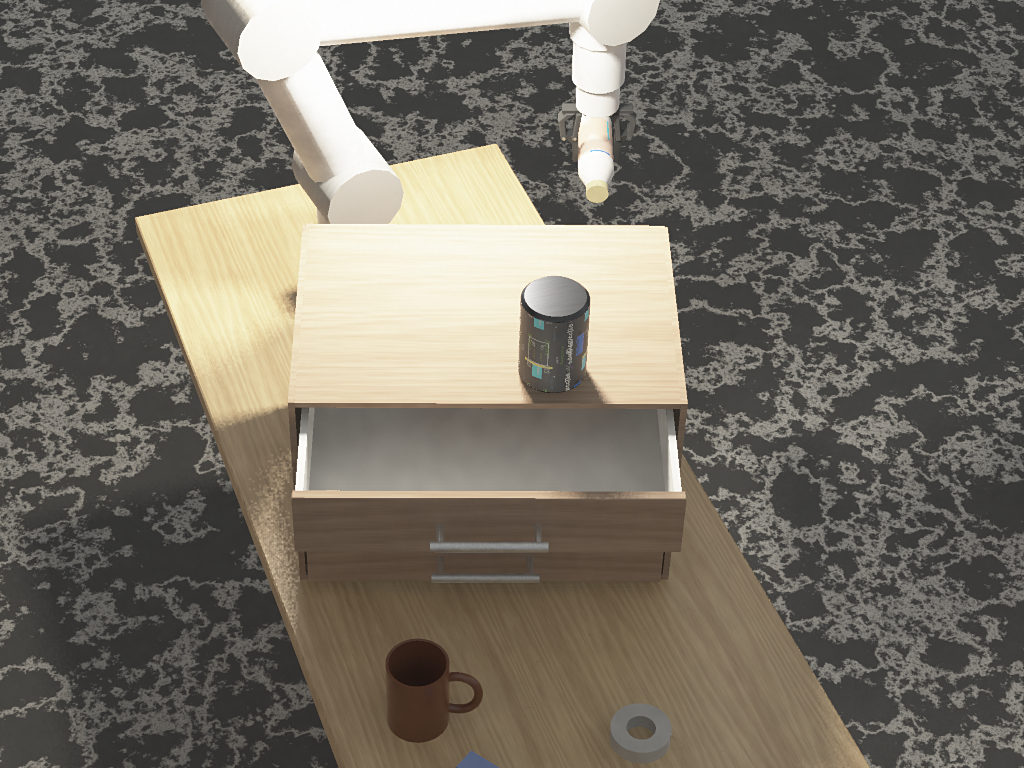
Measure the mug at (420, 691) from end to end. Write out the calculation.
Physical size ≈ 9.7 cm
Opposite edges: (386, 657), (448, 719)
Size in pixels = √((448 − 386)² + (719 − 657)²) = 88 px
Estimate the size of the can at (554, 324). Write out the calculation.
Physical size ≈ 12.5 cm
Opposite edges: (552, 392), (556, 276)
Size in pixels = √((556 − 552)² + (392 − 276)²) = 116 px
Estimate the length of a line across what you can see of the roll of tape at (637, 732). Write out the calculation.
Physical size ≈ 6.6 cm
Opposite edges: (610, 730), (670, 736)
Size in pixels = √((670 − 610)² + (736 − 730)²) = 60 px
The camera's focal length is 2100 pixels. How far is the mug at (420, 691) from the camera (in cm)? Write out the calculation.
Depth = focal length × physical size ÷ size in pixels = 2100 × 9.7 ÷ 88 = 231.5 cm
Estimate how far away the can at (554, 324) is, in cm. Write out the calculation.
Depth = focal length × physical size ÷ size in pixels = 2100 × 12.5 ÷ 116 = 226.3 cm
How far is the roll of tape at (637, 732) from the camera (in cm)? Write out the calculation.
Depth = focal length × physical size ÷ size in pixels = 2100 × 6.6 ÷ 60 = 231.0 cm
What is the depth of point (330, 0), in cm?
246.1
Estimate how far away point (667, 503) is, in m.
2.17
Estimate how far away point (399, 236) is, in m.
2.46
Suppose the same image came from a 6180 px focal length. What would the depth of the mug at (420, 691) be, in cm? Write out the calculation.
Depth = focal length × physical size ÷ size in pixels = 6180 × 9.7 ÷ 88 = 681.2 cm
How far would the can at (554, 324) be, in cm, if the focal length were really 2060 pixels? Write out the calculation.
Depth = focal length × physical size ÷ size in pixels = 2060 × 12.5 ÷ 116 = 222.0 cm
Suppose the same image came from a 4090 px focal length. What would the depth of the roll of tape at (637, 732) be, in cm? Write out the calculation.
Depth = focal length × physical size ÷ size in pixels = 4090 × 6.6 ÷ 60 = 449.9 cm
